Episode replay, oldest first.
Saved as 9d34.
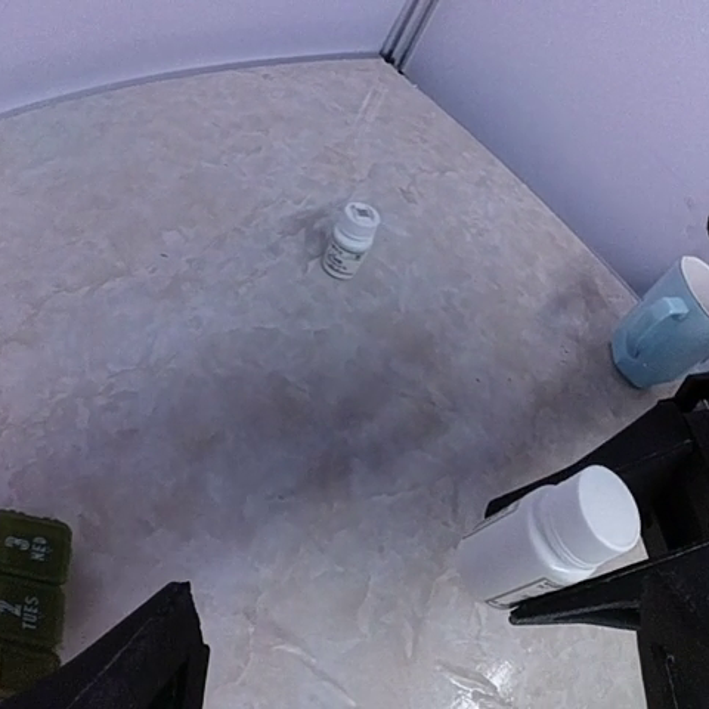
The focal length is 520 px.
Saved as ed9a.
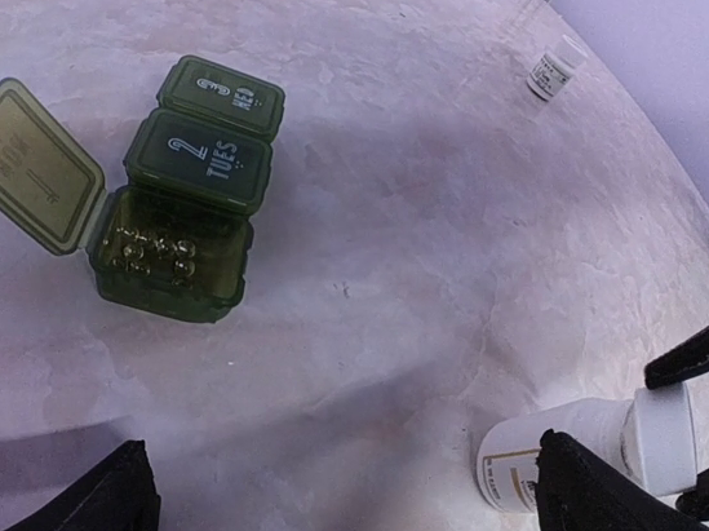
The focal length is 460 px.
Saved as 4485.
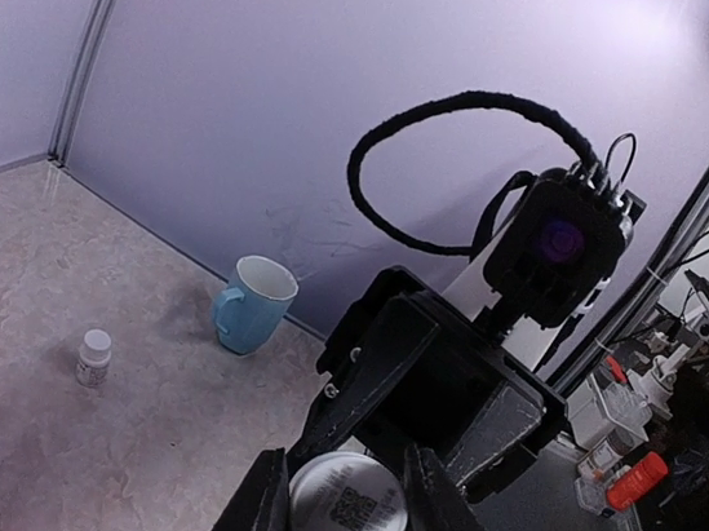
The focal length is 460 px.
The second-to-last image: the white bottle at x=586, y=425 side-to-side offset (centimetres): right by 6.1
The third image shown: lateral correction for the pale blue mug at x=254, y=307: left
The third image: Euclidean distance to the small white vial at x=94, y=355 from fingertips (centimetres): 39.4
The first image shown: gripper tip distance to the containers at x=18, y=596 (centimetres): 19.1
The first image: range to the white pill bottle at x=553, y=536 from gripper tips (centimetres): 5.8
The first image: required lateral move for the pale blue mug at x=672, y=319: right
